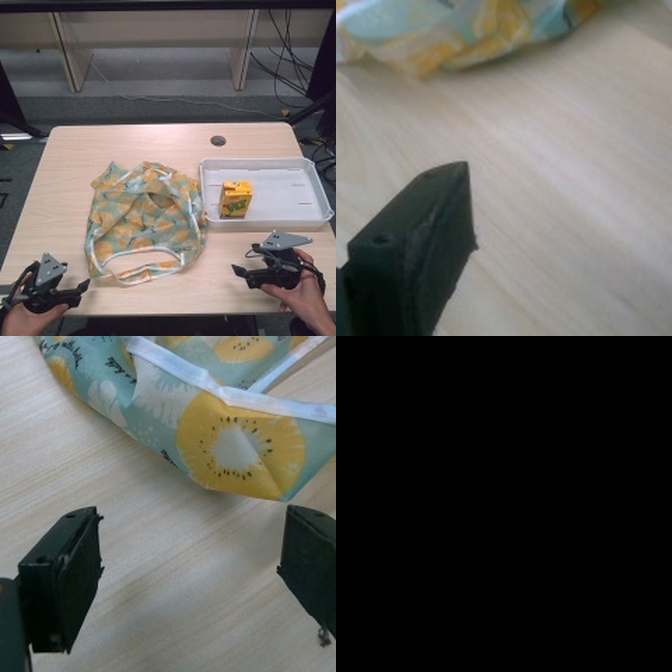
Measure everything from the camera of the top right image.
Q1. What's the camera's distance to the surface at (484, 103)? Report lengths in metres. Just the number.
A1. 0.182

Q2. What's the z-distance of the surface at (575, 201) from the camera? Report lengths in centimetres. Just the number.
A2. 15.0

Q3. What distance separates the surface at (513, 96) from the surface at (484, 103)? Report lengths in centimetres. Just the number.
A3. 1.3

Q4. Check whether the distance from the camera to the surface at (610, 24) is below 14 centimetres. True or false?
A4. false

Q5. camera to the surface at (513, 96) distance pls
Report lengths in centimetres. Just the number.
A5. 18.0

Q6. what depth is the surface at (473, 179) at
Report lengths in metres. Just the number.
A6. 0.166

